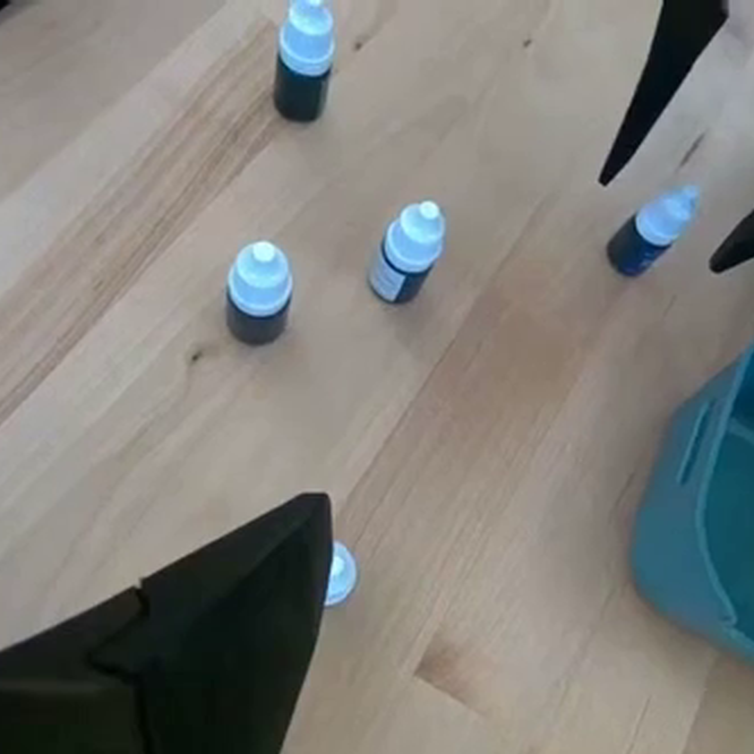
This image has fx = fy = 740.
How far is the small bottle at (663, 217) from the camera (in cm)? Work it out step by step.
Actual size ~ 4.4 cm
Endpoints: (614, 267), (694, 187)
Size in the image = sqrt((694 - 614)**2 + (267 - 187)**2) = 113 px
Distance from the camera = focal length * actual size / size in the image = 740 * 4.4 / 113 = 28.8 cm
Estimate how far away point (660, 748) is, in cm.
24.5
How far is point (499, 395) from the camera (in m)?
0.265
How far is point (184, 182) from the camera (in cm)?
25.0
